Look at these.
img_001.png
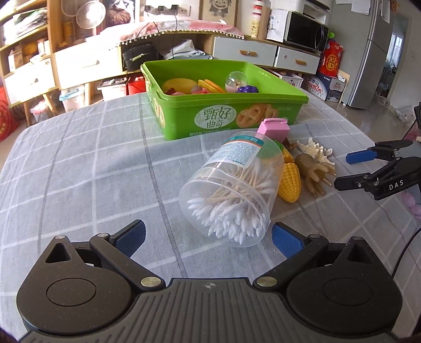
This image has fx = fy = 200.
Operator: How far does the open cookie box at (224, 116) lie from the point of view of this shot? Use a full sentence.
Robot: From the viewpoint of this photo, the open cookie box at (224, 116) is 0.254 m away.
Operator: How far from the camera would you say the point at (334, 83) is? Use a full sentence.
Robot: The distance between the lens and the point at (334, 83) is 1.364 m.
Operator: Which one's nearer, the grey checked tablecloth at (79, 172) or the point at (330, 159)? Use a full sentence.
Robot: Of the two, the grey checked tablecloth at (79, 172) and the point at (330, 159), the one nearest the camera is the grey checked tablecloth at (79, 172).
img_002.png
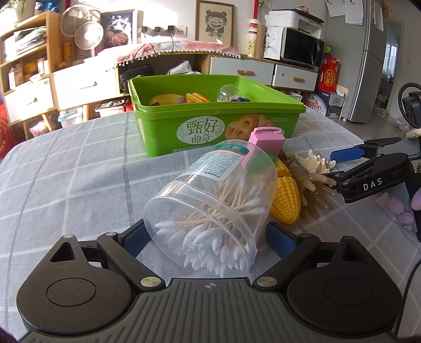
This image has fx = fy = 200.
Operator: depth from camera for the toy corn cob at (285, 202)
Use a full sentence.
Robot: The toy corn cob at (285, 202) appears at a camera distance of 0.155 m.
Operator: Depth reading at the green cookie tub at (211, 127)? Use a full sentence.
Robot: The camera depth at the green cookie tub at (211, 127) is 0.230 m.
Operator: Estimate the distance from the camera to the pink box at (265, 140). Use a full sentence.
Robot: The pink box at (265, 140) has a depth from the camera of 0.194 m.
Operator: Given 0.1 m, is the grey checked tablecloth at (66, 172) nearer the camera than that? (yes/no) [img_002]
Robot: No.
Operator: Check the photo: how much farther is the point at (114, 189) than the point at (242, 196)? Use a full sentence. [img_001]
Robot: Subtracting the depth of the point at (242, 196) from that of the point at (114, 189) gives 0.070 m.
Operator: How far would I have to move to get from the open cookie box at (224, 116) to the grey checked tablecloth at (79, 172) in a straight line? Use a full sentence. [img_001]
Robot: The direct distance between the open cookie box at (224, 116) and the grey checked tablecloth at (79, 172) works out to 0.202 m.
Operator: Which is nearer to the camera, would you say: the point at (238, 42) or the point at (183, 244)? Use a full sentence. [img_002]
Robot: The nearer to the camera, of the point at (238, 42) and the point at (183, 244), is the point at (183, 244).
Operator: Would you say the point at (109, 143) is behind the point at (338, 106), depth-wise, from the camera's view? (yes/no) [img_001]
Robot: No.
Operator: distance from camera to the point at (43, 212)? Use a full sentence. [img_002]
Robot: Seen from the camera, the point at (43, 212) lies at a depth of 0.151 m.
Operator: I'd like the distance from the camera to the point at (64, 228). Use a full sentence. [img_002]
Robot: The camera sees the point at (64, 228) at a depth of 0.143 m.
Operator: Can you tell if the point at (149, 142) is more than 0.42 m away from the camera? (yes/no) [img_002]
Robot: No.
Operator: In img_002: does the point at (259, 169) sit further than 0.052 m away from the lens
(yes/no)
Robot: Yes.
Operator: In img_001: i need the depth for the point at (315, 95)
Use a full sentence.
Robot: From the look of it, the point at (315, 95) is 1.532 m from the camera.
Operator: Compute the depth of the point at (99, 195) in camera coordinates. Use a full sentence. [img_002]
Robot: From where the picture was taken, the point at (99, 195) is about 0.179 m away.
